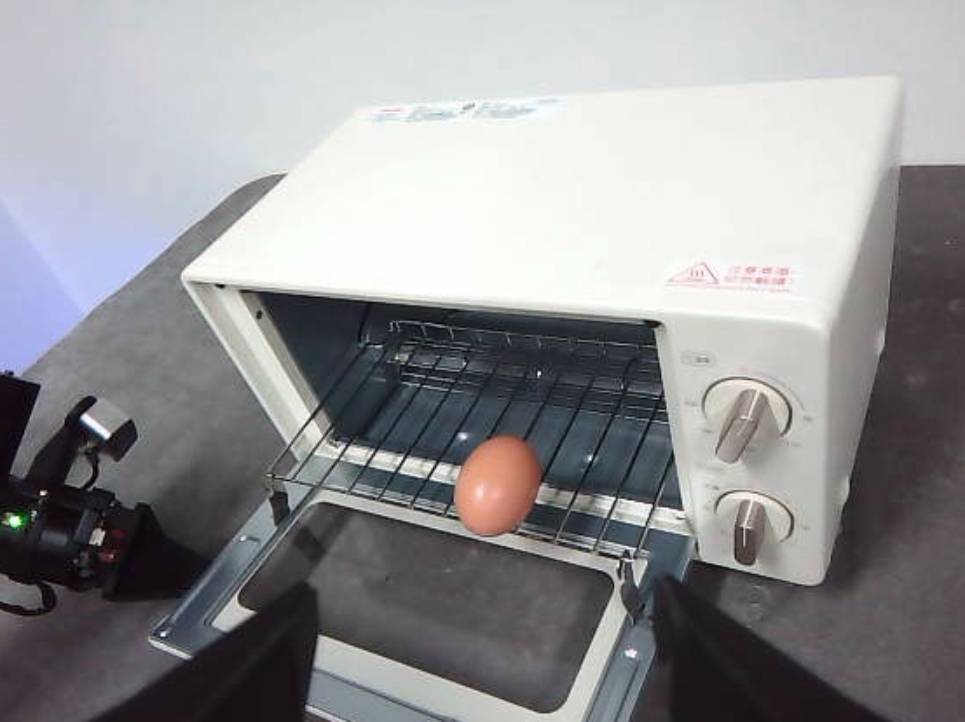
Before approaching the oven @ column 609, row 194, the arm must first move 6 cm right and 3 cm up.
The distance from the fingertips to the egg @ column 499, row 483 is 30 cm.
For the fingertips to be even with the oven @ column 609, row 194, the arm must advance 30 cm.
